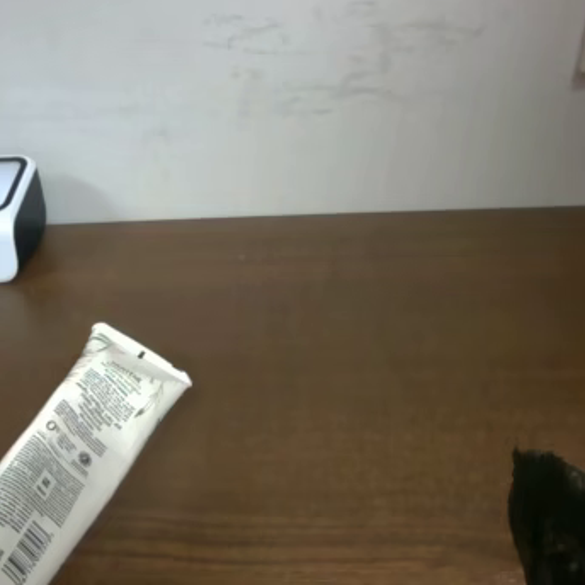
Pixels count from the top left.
(1) side-to-side offset of the tube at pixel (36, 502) from fingertips
(A) right 8.7 centimeters
(B) left 8.7 centimeters
Solution: (B) left 8.7 centimeters
(2) Tell me how far the end effector's fingertips are from the barcode at pixel (29, 550).
(A) 18.8 centimeters
(B) 11.1 centimeters
Solution: (A) 18.8 centimeters
(3) How much should the hand move up or down, in its own frame, to line up with the tube?
(A) up 12.9 centimeters
(B) down 12.9 centimeters
Solution: (B) down 12.9 centimeters
